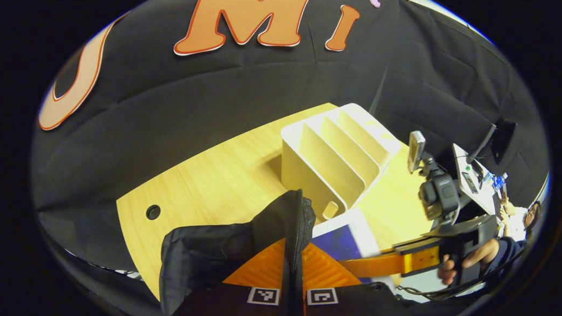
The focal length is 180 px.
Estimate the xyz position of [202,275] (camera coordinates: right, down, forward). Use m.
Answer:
(-0.169, 0.270, 0.254)

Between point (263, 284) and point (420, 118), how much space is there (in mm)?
1359

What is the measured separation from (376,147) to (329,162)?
163 mm

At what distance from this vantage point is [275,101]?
62.8 centimetres

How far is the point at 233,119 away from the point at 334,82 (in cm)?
51.3

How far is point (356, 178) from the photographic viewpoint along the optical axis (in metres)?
0.364

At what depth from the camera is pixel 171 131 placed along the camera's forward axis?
42.2cm

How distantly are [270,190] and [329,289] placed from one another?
0.436 meters

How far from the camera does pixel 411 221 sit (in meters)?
0.414

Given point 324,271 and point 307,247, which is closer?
point 324,271

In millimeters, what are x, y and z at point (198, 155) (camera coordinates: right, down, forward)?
(-295, -17, 570)

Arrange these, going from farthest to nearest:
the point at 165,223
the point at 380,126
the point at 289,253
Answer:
the point at 380,126 → the point at 165,223 → the point at 289,253

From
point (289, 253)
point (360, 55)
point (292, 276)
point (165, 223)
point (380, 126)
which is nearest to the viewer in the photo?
point (292, 276)

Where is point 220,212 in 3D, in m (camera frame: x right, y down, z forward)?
(-0.165, 0.163, 0.420)

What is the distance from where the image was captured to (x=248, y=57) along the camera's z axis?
0.399 meters

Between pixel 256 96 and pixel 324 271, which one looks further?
pixel 256 96

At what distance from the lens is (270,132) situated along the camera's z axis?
68.1cm

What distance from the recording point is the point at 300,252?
103 mm

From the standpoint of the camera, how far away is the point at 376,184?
52.2 cm

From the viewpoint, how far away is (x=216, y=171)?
0.523 m

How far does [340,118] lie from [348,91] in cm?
52.4

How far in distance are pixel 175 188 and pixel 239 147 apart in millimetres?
276

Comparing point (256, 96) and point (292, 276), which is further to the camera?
point (256, 96)
